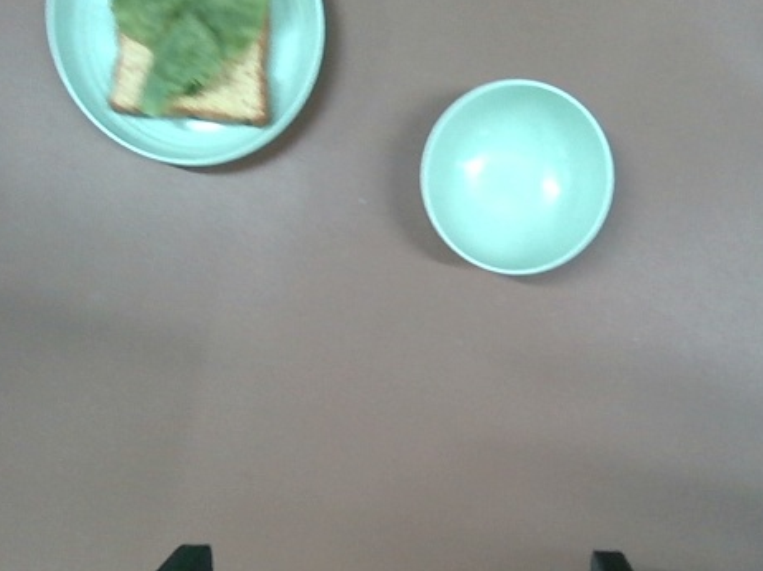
Operator: The pale green bowl @ column 516, row 172 width? [cm] Roughly is fine. Spell it out.
Robot: fourteen centimetres
Operator: If I'm looking through this camera, how far away is the pale green bowl @ column 516, row 172? [cm] Roughly is fine. Spell it out.
Robot: fifty centimetres
